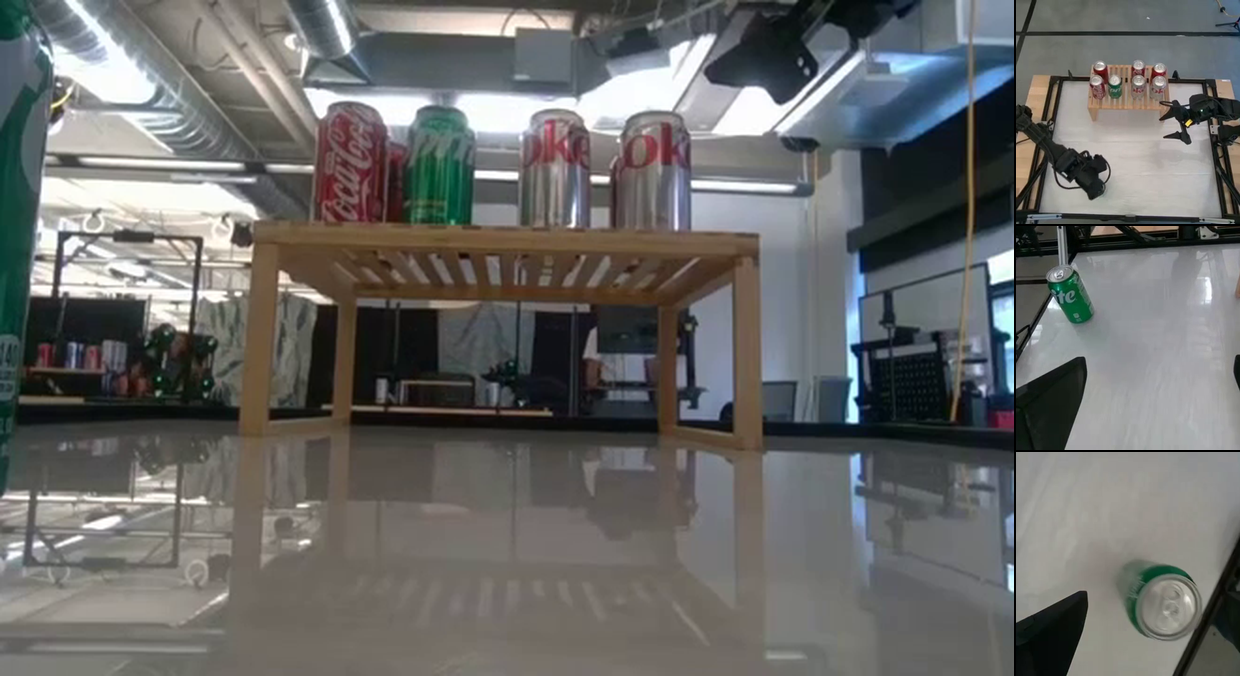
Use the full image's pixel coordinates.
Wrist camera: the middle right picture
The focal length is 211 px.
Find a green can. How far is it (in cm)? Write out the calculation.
Location: (1070, 296)
Edges: (1056, 267), (1084, 322)
Size in the image = √((1084 − 1056)² + (322 − 267)²) = 62 px
Real size ≈ 13.0 cm
Distance = focal length × real size / size in the image = 211 × 13.0 / 62 = 44.2 cm
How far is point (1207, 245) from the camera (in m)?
0.64
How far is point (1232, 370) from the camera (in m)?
0.38
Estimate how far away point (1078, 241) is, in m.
0.73
